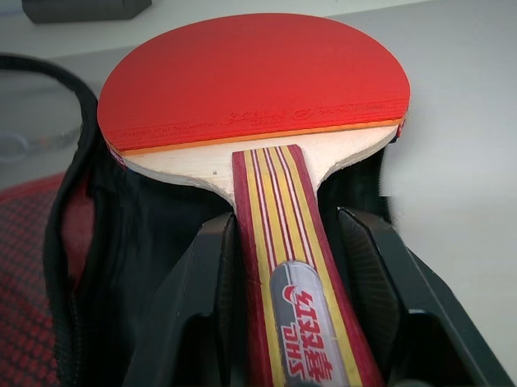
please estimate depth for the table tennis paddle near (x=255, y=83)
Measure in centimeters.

About 14.6 centimetres from the camera.

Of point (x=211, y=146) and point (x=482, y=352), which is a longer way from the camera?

Probably point (x=211, y=146).

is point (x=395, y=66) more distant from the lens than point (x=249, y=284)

yes

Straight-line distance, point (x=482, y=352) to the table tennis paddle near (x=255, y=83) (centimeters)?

My estimate is 12.5 centimetres.

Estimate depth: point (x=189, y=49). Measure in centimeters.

Maybe 16.8 centimetres.

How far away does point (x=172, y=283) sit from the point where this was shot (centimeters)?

I'd estimate 6.5 centimetres.

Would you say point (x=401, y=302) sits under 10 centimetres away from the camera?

yes

